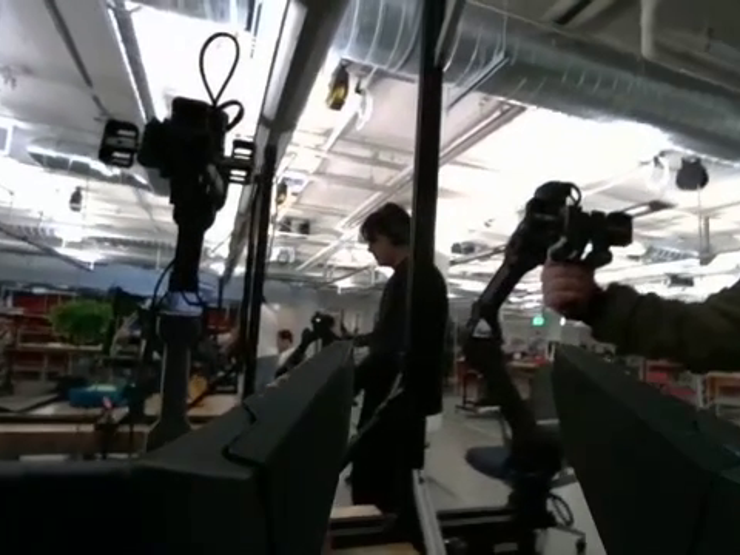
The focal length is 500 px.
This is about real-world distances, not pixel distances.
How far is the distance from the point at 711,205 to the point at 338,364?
562.2 cm

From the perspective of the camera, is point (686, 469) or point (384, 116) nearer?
point (686, 469)

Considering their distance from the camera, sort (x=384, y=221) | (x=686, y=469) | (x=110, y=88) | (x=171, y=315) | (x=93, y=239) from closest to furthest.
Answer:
(x=686, y=469), (x=171, y=315), (x=384, y=221), (x=110, y=88), (x=93, y=239)

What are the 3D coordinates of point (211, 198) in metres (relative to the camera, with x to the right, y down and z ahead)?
(-0.202, -0.102, 0.665)

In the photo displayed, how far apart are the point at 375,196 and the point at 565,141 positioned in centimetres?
209.7

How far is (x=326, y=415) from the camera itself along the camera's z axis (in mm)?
85

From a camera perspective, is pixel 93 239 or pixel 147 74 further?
pixel 93 239

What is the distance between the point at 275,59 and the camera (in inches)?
98.04

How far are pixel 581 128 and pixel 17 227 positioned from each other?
5660mm

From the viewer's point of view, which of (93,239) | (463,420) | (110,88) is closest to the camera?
(110,88)

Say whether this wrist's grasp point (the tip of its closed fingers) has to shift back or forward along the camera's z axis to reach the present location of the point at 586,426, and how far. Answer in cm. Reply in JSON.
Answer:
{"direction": "back", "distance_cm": 2.3}

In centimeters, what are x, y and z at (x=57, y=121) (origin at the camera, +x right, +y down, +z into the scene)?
(-287.2, -144.8, 487.9)

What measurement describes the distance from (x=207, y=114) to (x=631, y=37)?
3.118 m

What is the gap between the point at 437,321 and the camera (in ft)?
2.822

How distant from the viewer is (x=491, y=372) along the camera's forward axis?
91.2cm

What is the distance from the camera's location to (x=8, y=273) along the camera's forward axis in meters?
5.530

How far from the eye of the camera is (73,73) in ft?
13.851

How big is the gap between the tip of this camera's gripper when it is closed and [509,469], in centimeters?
91.8

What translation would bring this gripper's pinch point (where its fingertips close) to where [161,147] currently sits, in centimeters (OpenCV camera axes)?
(-27.0, -17.7, 51.9)

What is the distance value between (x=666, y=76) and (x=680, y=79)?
0.115 meters

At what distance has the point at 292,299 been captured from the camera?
570.6 centimetres

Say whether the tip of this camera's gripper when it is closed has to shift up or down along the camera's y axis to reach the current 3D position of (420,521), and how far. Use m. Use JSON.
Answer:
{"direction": "down", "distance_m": 0.371}

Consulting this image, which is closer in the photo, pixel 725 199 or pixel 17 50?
pixel 17 50

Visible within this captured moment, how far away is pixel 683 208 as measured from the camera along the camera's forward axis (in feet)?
15.631

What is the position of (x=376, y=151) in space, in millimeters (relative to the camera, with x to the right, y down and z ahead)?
(75, -1187, 4747)

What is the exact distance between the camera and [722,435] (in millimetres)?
61

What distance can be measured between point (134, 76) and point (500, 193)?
344.1cm
